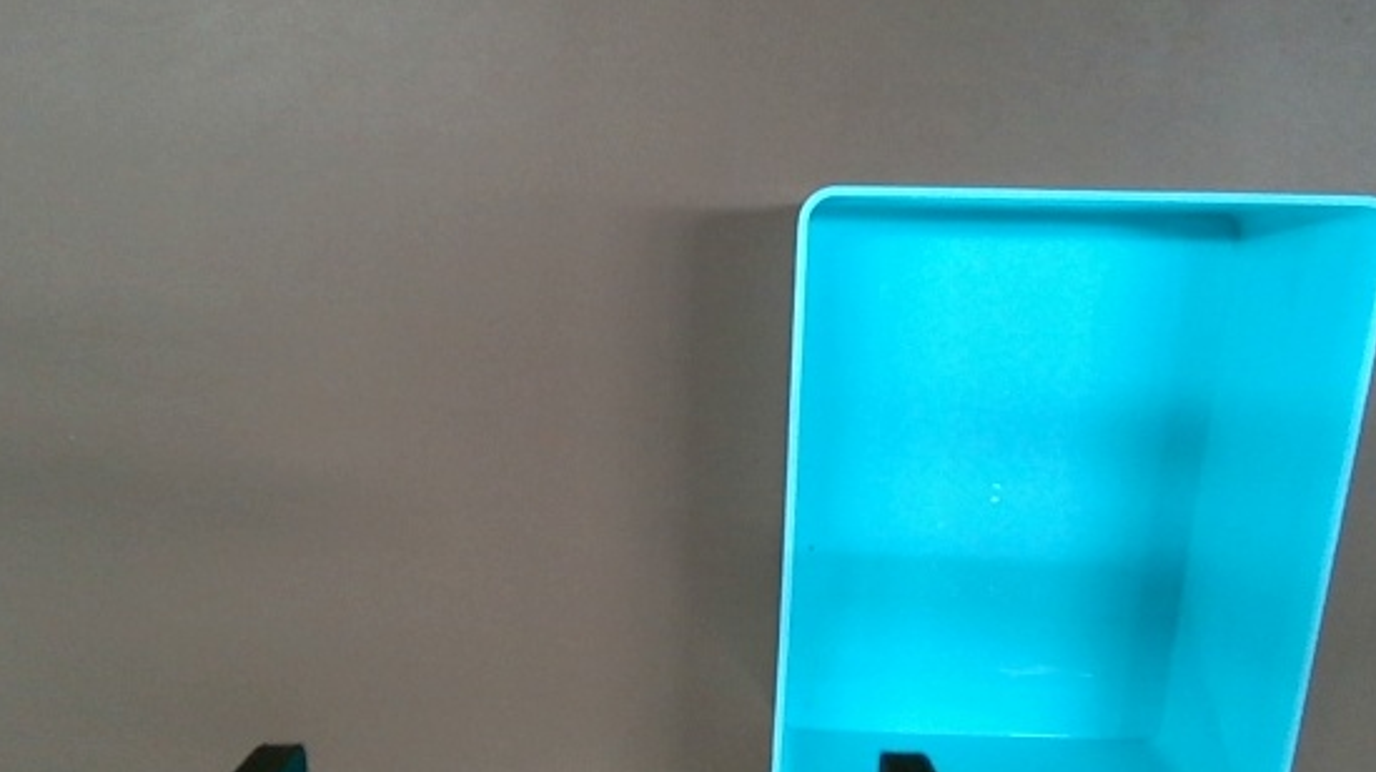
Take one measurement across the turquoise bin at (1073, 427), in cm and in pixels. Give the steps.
True size ≈ 24.9 cm
Edges: (784, 513), (1335, 540)
Apparent size = √((1335 − 784)² + (540 − 513)²) = 552 px
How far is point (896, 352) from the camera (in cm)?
50.5
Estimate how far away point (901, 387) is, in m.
0.509
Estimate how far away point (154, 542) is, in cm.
55.9
